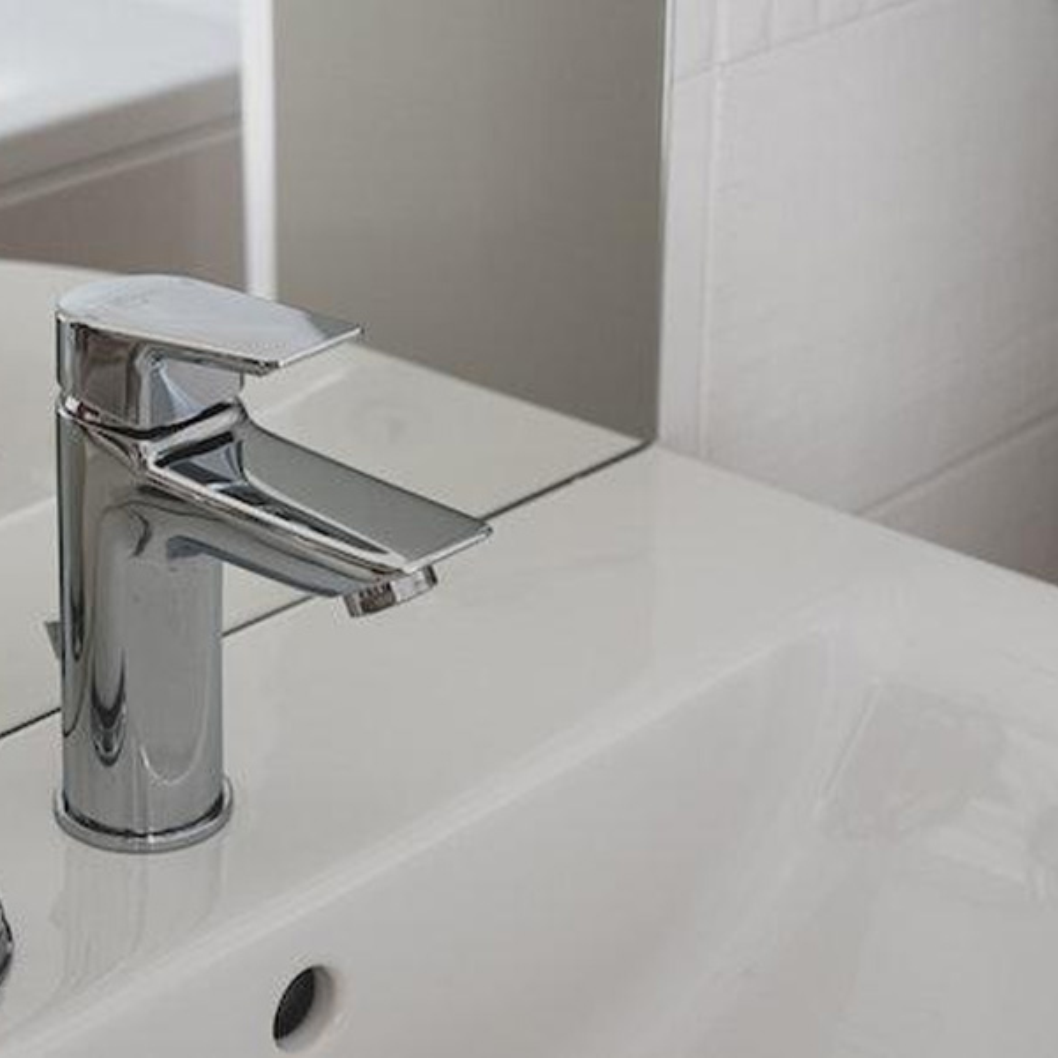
Query: Not the length, the width: how wide is the faucet lever handle @ (x=175, y=346)?
A) 10.4 centimetres
B) 2.4 centimetres
C) 6.4 centimetres
D) 4.0 centimetres
Result: D) 4.0 centimetres
Query: Looking at this photo, what's the depth of the faucet lever handle @ (x=175, y=346)?
A) 111.2 centimetres
B) 41.0 centimetres
C) 24.9 centimetres
D) 67.5 centimetres
Result: A) 111.2 centimetres
